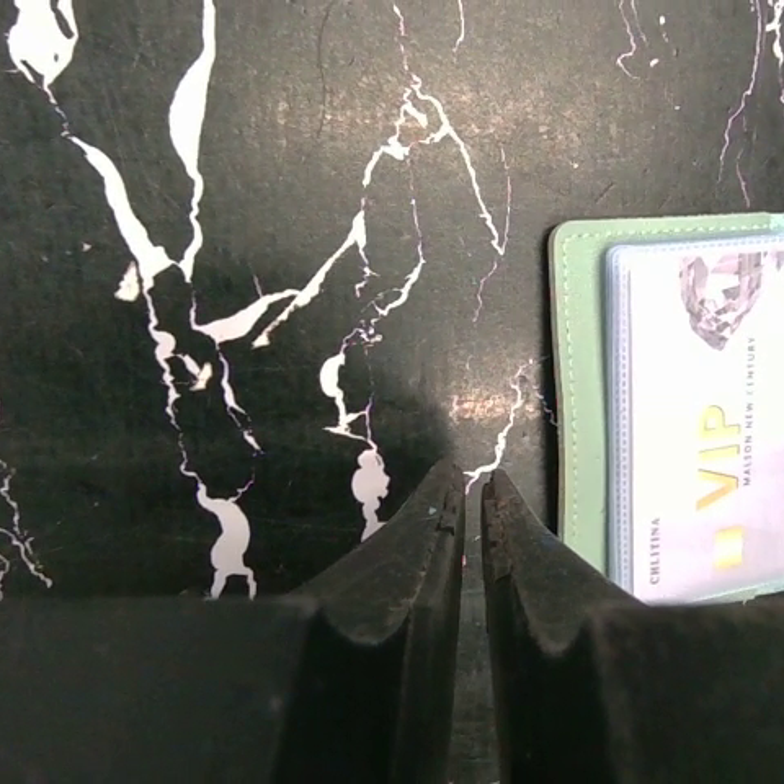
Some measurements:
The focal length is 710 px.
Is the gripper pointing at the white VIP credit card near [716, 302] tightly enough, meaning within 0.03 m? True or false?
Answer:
False
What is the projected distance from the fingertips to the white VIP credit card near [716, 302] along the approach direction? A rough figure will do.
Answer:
4 cm
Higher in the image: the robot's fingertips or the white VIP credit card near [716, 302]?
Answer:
The white VIP credit card near [716, 302]
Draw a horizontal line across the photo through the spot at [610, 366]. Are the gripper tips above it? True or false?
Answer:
False
